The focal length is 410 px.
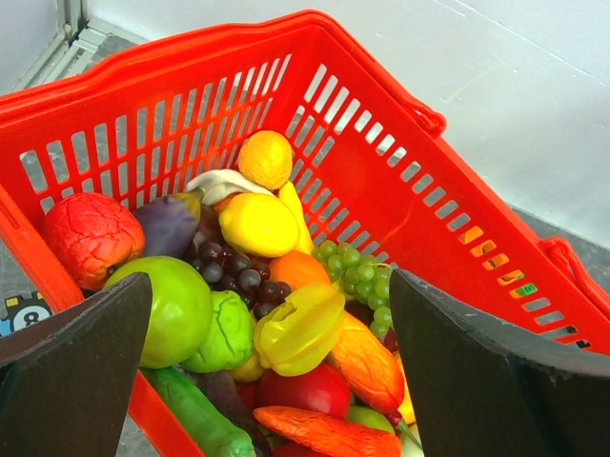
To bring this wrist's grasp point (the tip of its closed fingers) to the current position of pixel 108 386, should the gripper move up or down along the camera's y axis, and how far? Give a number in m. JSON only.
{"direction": "down", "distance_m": 0.023}

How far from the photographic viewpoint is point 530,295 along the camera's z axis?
36.9 centimetres

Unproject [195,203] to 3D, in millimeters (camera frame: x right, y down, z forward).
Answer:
(-100, -23, 370)

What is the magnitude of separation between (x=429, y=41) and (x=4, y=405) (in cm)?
62.7

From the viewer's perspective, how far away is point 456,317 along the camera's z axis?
0.10 metres

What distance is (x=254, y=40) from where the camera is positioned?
0.33 meters

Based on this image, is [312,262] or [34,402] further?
[312,262]

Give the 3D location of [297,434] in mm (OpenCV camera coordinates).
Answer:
(-5, 141, 280)

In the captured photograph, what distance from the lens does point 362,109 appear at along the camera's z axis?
38.4 cm

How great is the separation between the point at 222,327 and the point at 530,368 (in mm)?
267

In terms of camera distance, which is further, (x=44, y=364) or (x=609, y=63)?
(x=609, y=63)

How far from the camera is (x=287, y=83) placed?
40.7 cm

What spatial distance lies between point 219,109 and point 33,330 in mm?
298

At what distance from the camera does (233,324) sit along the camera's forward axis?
1.047ft

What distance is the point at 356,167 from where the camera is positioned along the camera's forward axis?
41.8 centimetres

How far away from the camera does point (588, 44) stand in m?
0.56

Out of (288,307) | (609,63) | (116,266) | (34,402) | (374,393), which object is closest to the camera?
(34,402)

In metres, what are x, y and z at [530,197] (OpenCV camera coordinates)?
(0.417, -0.058, 0.794)

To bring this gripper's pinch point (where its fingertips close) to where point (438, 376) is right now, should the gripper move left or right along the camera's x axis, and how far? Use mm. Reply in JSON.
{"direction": "right", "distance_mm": 47}

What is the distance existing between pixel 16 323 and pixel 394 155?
383mm

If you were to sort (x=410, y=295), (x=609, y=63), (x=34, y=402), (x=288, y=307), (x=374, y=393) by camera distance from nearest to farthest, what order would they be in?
(x=34, y=402), (x=410, y=295), (x=288, y=307), (x=374, y=393), (x=609, y=63)

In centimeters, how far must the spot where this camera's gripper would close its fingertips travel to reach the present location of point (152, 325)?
14.4

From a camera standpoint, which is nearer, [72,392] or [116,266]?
[72,392]

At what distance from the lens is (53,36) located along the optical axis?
0.55 m

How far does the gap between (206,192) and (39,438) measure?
34.1 centimetres

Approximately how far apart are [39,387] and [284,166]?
1.214 feet

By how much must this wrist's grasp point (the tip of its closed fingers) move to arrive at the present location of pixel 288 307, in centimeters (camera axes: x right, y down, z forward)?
(-0.1, 4.7, 19.7)
